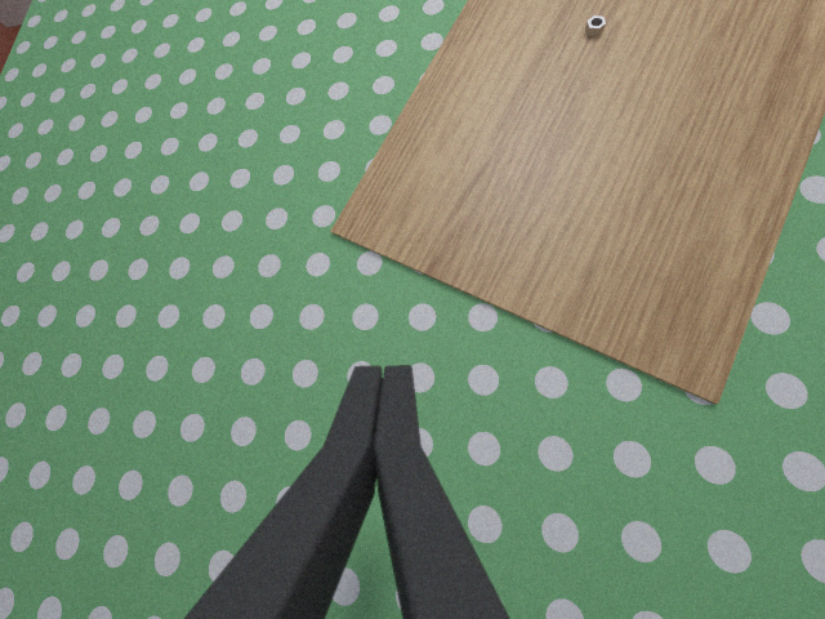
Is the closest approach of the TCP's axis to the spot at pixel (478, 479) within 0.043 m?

no

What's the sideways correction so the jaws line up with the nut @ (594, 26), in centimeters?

12.0 cm to the right

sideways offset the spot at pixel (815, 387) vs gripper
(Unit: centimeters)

18.6 cm to the right

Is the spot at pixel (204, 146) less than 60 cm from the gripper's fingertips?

yes

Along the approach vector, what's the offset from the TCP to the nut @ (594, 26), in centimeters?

about 17.3 cm

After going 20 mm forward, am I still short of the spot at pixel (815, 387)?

yes

